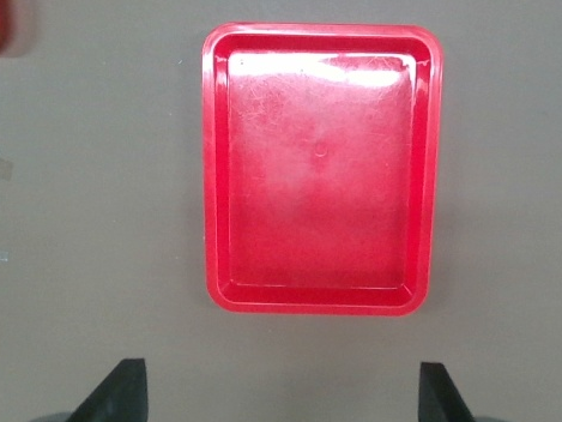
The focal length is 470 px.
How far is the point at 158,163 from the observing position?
571mm

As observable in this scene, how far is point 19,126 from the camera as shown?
0.578 m

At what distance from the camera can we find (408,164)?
1.774 feet

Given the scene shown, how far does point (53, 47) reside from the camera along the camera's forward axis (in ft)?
1.823

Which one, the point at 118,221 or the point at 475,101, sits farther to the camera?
the point at 118,221

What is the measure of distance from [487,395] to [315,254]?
0.295m

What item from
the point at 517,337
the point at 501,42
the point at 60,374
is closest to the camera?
the point at 501,42

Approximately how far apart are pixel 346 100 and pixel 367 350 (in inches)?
12.44

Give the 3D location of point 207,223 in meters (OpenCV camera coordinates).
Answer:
(-0.084, 0.014, 0.549)

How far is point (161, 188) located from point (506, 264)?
43.4cm

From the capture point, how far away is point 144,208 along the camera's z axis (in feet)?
1.914

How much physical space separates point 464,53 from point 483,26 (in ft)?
0.116

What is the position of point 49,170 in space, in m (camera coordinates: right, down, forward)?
(-0.281, -0.049, 0.586)

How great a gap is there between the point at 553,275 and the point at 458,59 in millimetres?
290

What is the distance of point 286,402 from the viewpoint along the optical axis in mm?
616

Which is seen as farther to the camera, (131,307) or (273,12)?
(131,307)

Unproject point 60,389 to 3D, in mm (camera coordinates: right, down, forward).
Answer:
(-293, 237, 643)

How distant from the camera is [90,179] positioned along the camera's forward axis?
0.583m

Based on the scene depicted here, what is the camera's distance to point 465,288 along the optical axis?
22.22 inches

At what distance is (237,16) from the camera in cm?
52.9

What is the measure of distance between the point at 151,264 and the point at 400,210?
12.47 inches

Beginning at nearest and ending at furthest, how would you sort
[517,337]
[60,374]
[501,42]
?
[501,42]
[517,337]
[60,374]
